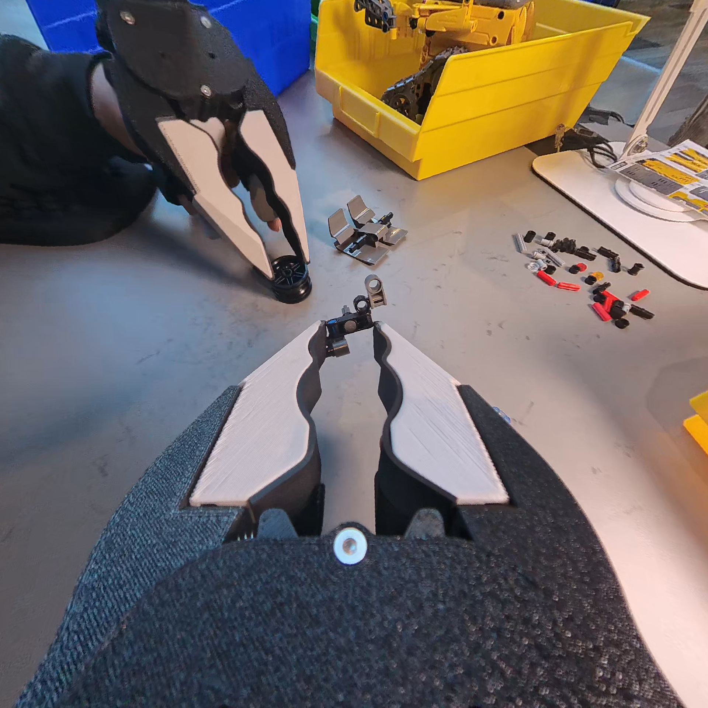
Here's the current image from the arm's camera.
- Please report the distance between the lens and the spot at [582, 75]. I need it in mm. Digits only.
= 324
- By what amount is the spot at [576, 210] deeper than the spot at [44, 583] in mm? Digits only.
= 167
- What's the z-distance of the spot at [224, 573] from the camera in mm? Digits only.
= 48
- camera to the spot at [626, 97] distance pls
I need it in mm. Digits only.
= 2236
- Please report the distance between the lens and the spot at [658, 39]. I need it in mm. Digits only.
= 3027
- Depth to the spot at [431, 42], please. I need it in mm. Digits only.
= 317
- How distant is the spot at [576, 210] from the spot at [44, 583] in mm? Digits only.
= 476
